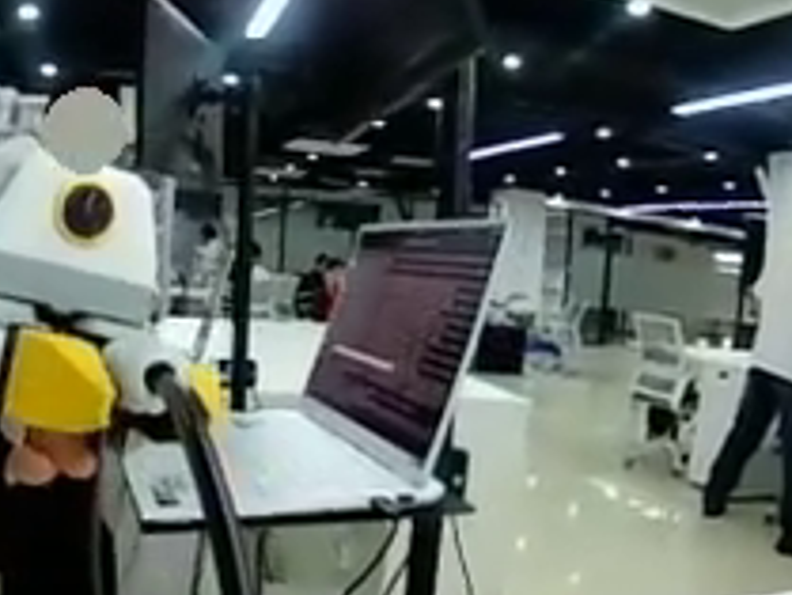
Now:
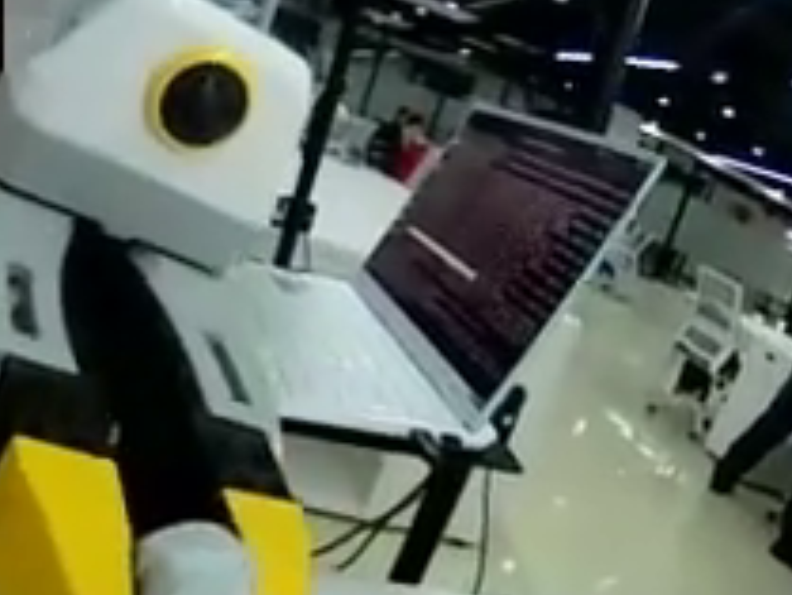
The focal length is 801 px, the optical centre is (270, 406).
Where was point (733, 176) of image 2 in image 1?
[645, 220]
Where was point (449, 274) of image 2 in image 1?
[373, 373]
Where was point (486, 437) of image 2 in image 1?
[436, 490]
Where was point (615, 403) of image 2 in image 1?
[594, 469]
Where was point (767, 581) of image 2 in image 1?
[784, 580]
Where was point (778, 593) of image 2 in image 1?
out of view
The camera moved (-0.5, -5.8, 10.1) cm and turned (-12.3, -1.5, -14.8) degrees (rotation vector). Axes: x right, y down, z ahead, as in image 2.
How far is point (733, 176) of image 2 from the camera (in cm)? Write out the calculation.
Same point in image 1: (645, 220)
Lens distortion: too large to triangulate
Estimated depth: about 484.3 cm
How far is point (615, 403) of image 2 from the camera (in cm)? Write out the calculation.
Same point in image 1: (594, 469)
Lens distortion: too large to triangulate
Estimated depth: about 430.3 cm
